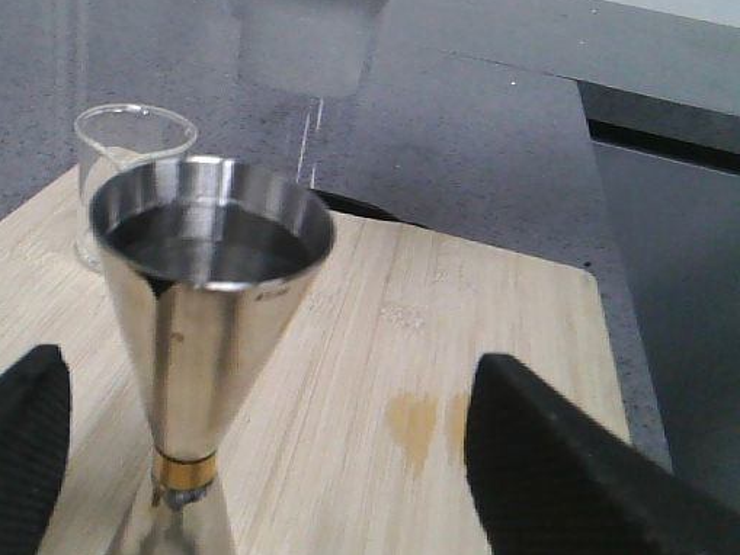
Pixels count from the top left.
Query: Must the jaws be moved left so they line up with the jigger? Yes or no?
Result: Yes.
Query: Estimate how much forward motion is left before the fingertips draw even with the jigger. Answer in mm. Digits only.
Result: 45
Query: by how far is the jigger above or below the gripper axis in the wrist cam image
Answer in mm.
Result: up: 7
